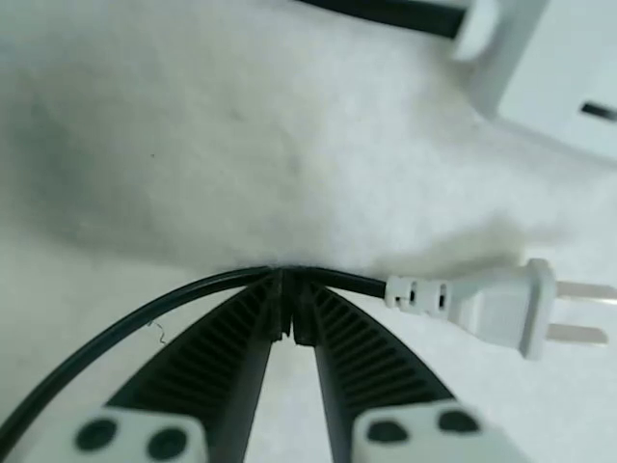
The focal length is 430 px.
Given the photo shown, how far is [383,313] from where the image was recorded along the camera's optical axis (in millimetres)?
152

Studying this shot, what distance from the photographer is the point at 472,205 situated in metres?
0.135

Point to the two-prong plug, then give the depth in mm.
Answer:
(492, 310), 130 mm

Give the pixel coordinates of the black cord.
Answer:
[145,313]

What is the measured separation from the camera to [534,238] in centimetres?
14.0

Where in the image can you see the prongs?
(583,286)

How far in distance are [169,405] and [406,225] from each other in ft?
0.284

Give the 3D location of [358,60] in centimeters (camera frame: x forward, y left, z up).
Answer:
(11.4, -1.1, 4.5)

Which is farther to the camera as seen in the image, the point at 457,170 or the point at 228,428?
the point at 457,170

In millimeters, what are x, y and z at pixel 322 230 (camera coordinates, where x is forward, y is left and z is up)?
(140, -2, 1)

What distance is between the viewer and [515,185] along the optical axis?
13.1cm

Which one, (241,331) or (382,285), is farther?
(382,285)

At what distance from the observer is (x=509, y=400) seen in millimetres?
173

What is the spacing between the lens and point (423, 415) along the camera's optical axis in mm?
78

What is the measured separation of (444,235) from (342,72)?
61 millimetres

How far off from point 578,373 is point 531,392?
0.018 metres

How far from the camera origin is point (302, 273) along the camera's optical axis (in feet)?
0.474

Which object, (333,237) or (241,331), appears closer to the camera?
(241,331)

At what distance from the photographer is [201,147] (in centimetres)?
12.7

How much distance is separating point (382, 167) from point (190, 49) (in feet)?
0.201
